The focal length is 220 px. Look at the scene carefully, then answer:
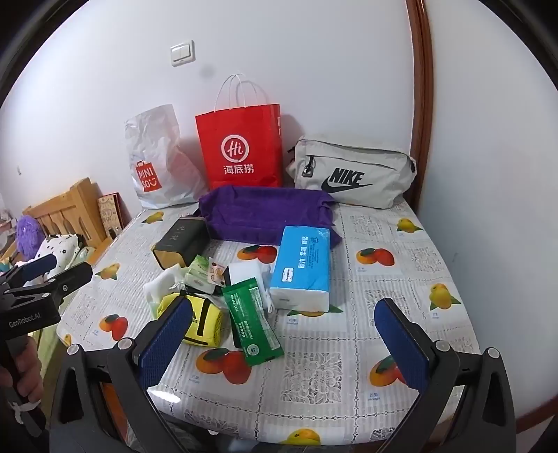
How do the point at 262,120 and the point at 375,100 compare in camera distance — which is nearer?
the point at 262,120

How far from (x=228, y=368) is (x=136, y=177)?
0.633 m

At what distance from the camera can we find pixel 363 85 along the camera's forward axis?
0.536m

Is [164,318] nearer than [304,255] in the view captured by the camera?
Yes

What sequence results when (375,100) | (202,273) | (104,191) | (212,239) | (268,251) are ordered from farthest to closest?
1. (104,191)
2. (375,100)
3. (212,239)
4. (268,251)
5. (202,273)

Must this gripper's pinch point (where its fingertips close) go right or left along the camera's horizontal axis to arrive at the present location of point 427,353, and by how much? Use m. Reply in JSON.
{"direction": "right", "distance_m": 0.051}

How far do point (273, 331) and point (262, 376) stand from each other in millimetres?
74

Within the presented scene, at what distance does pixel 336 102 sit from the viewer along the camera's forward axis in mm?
583

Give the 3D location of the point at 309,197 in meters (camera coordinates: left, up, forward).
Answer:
(-0.072, 0.111, 0.587)

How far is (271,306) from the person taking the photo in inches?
12.36

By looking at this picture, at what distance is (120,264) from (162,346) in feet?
1.687

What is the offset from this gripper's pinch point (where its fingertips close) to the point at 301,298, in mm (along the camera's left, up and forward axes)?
(-26, -54, 180)

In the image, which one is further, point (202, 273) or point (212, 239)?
point (212, 239)

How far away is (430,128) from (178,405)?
0.947m

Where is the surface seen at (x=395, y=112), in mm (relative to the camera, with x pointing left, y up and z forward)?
(-387, 430, 575)

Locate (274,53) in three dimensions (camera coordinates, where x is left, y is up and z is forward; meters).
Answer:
(0.029, 0.580, 0.490)

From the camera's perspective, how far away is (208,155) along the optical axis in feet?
1.943

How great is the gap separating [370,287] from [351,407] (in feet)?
0.707

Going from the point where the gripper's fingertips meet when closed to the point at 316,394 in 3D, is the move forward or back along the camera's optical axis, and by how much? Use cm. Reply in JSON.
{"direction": "forward", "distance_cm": 8.8}

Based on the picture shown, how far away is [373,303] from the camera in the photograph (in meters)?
0.326

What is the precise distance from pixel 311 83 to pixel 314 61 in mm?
78

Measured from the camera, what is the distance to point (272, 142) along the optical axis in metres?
0.553

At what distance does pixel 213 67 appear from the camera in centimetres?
51.4

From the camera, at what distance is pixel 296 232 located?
398mm

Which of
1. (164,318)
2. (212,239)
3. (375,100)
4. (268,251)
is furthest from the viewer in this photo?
(375,100)

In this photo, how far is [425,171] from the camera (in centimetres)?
62.7

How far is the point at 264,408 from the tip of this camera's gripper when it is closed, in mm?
196
